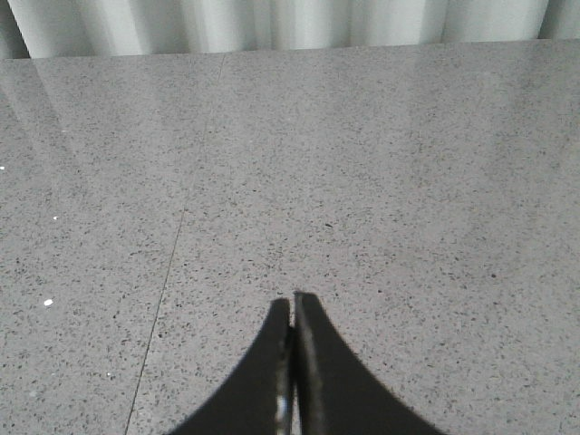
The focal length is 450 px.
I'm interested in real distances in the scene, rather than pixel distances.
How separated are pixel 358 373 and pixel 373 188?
334 mm

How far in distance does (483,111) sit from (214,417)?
1.650 ft

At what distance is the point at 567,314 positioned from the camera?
298mm

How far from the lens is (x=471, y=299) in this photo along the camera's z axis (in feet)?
1.01

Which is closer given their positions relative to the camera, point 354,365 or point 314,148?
point 354,365

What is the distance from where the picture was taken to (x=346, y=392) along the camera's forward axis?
7.1cm

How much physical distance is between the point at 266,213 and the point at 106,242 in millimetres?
131

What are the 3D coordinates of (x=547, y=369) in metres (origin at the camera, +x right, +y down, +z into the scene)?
(0.156, 0.097, 0.270)

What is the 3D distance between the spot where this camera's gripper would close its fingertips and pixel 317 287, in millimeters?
205

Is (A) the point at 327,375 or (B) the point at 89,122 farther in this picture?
(B) the point at 89,122

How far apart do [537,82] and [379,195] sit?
297mm

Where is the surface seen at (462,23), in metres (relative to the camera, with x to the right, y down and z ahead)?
(0.249, -0.261, 0.639)

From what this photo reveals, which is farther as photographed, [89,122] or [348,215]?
[89,122]

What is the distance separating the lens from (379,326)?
0.29 m

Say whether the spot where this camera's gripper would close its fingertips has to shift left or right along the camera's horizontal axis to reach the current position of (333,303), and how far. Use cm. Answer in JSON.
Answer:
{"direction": "right", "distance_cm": 3.0}

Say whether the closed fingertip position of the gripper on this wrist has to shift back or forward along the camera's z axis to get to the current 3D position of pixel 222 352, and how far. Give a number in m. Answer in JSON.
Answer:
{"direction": "forward", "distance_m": 0.168}

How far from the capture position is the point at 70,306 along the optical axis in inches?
12.38

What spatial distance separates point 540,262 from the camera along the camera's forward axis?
0.33 metres

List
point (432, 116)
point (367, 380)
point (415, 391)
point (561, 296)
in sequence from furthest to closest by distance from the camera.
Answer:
point (432, 116) > point (561, 296) > point (415, 391) > point (367, 380)

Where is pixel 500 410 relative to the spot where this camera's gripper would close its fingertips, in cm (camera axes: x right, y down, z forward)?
(11.7, 8.2, 13.6)

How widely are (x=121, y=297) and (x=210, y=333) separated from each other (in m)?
0.07

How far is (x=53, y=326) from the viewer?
0.993 ft

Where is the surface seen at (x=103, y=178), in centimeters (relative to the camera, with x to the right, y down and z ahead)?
(-17.3, -2.6, 42.2)

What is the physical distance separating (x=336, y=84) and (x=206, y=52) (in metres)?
0.21

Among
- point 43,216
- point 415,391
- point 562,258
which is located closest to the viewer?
point 415,391

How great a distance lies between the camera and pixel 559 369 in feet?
0.89

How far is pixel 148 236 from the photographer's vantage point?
0.36 m
